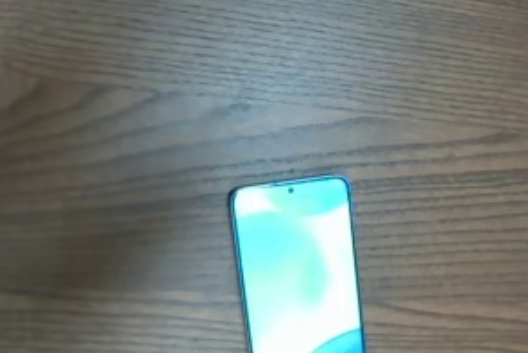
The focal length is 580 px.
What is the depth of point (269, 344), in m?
0.369
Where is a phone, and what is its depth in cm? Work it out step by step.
Position in the image: (292, 224)
Endpoints: (244, 308), (358, 295)
Size in pixels = sqrt((358 - 244)**2 + (308 - 295)**2) = 115 px
True size ~ 7.4 cm
Distance from the camera = focal length * true size / size in pixels = 580 * 7.4 / 115 = 37.3 cm
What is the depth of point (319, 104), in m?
0.365
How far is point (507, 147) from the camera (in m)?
0.397
